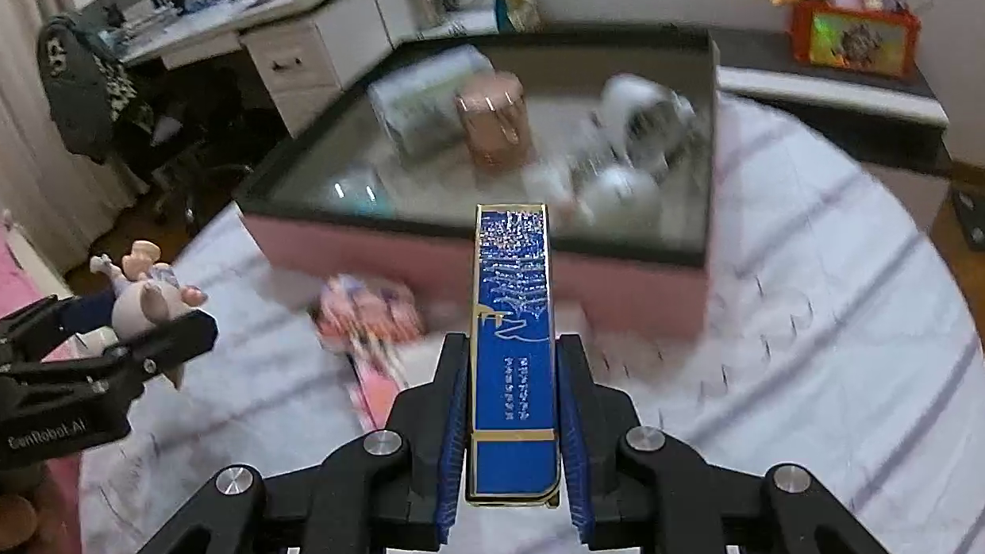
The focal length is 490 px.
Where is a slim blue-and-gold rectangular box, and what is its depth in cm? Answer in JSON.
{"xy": [513, 359], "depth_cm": 10.2}
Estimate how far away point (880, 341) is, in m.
0.181
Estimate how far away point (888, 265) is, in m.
0.208
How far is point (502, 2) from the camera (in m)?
1.210
